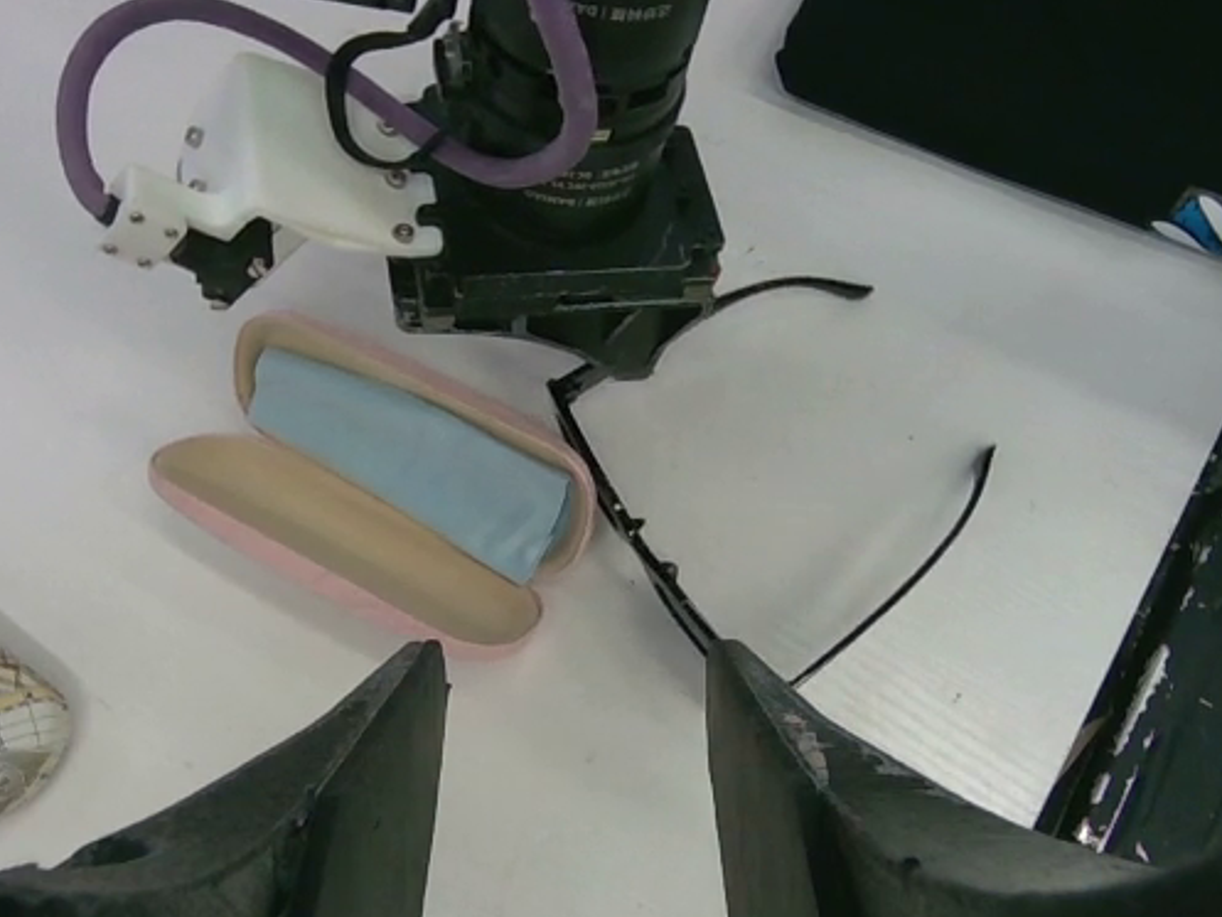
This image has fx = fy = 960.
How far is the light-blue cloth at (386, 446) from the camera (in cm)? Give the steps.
Actual span ≈ 13.4 cm
Edges: (257, 379), (555, 535)
Span in pixels = √((555 − 257)² + (535 − 379)²) = 336 px
Distance = focal length × actual span / span in pixels = 960 × 13.4 / 336 = 38.3 cm
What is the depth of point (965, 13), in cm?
43.2
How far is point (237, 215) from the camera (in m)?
0.248
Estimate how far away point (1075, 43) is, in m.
0.424
